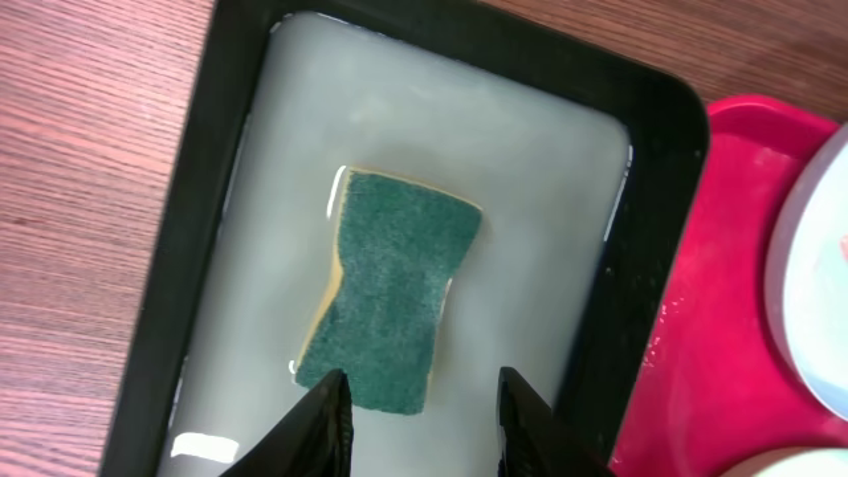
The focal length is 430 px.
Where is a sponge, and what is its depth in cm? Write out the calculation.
Location: (407, 225)
Edges: (330, 277), (440, 311)
Size in the image = √((440 − 330)² + (311 − 277)²) = 115 px
True size ≈ 4.6 cm
Distance from the camera = focal length × true size ÷ size in the image = 430 × 4.6 ÷ 115 = 17.2 cm
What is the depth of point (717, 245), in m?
0.215
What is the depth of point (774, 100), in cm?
19.5
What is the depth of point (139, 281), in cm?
18.2
